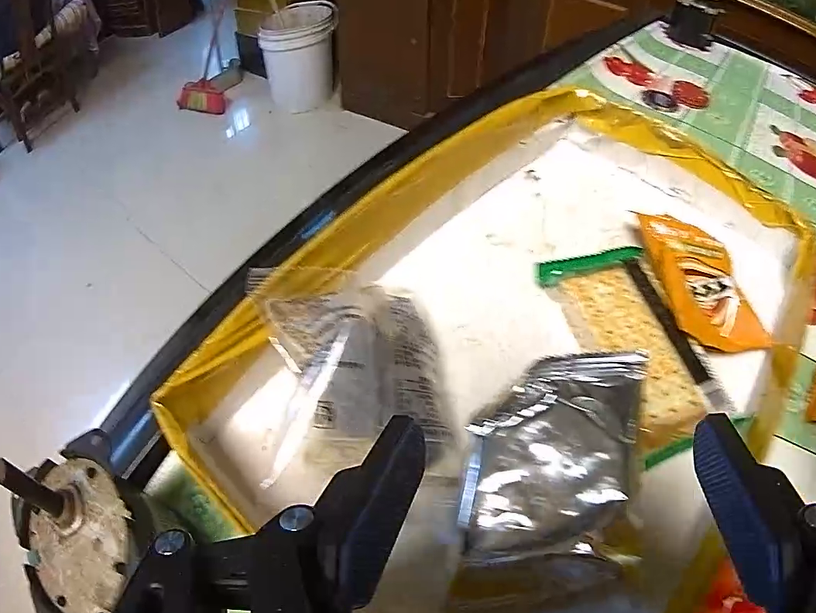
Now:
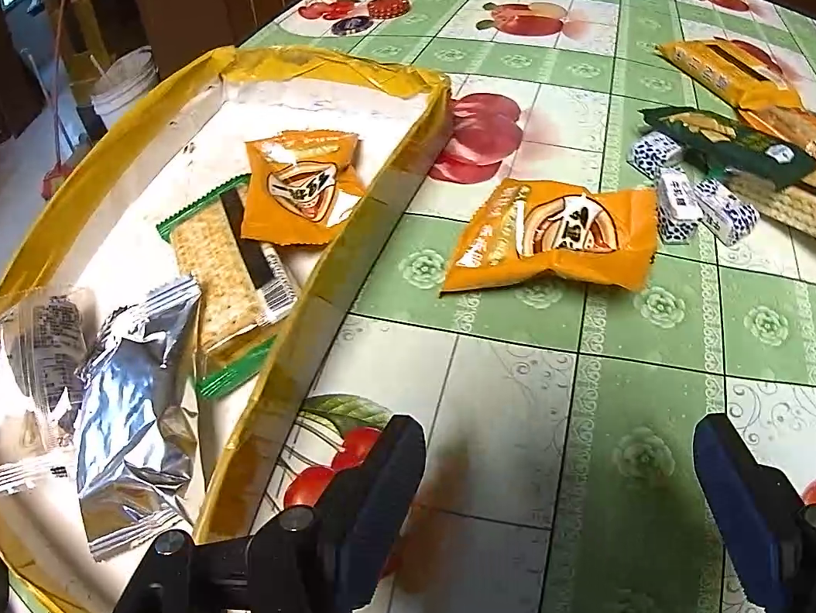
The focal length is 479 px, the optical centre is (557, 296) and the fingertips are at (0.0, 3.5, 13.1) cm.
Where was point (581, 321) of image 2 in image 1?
out of view
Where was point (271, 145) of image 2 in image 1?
[658, 225]
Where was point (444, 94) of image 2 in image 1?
[811, 243]
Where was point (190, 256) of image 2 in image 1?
[606, 322]
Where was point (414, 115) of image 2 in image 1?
[775, 246]
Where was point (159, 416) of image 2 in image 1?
[624, 495]
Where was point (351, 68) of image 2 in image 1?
[724, 176]
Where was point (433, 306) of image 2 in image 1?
[799, 428]
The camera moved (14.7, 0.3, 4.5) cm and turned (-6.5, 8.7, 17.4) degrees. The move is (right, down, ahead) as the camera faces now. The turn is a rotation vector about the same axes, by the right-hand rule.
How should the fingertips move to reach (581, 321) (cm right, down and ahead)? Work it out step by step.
Match in image 1: out of view, so can't triangulate
Estimated depth ~ 18.9 cm
Right of the camera = (x - centre x) * depth / focal length = (581 - 557) * 18.9 / 479 = 0.9 cm
Down from the camera = (y - centre y) * depth / focal length = (321 - 296) * 18.9 / 479 = 1.0 cm
From the fingertips = (right, down, depth) - fingertips = (0.9, 1.0, 18.9) - (0.0, 3.5, 13.1) = (0.9, -2.5, 5.8) cm
Between the fingers? no
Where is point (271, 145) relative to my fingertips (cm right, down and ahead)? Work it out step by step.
Match in image 1: (658, 225)
Lens distortion: too large to triangulate
Estimated depth ~ 20.2 cm
Right of the camera ~ -14.5 cm
Down from the camera ~ -7.6 cm
From the fingertips = (right, down, depth) - fingertips = (-14.5, -7.6, 20.2) - (0.0, 3.5, 13.1) = (-14.5, -11.1, 7.1) cm
Between the fingers? no
